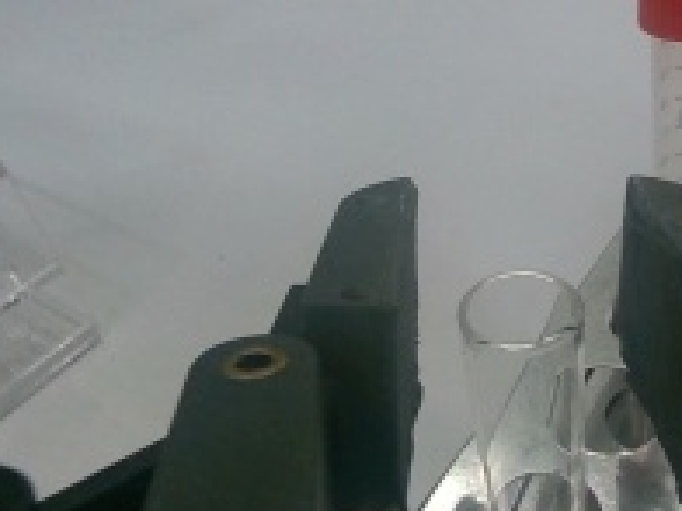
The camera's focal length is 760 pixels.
**Find the distance between the spot at pixel column 78, row 311 and the camera.
A) 46.5 centimeters
B) 27.8 centimeters
C) 16.7 centimeters
D) 10.0 centimeters**
B

**Find the distance between the spot at pixel column 422, row 245 and the camera.
A) 39.8 centimeters
B) 57.2 centimeters
C) 19.2 centimeters
D) 27.7 centimeters**
D

**Find the distance between the spot at pixel column 461, row 64 and the camera.
A) 62.5 centimeters
B) 22.7 centimeters
C) 13.7 centimeters
D) 37.6 centimeters**
D

**Find the distance between the spot at pixel column 130, row 46 and the camera.
A) 6.9 centimeters
B) 45.0 centimeters
C) 12.9 centimeters
D) 24.1 centimeters**
B

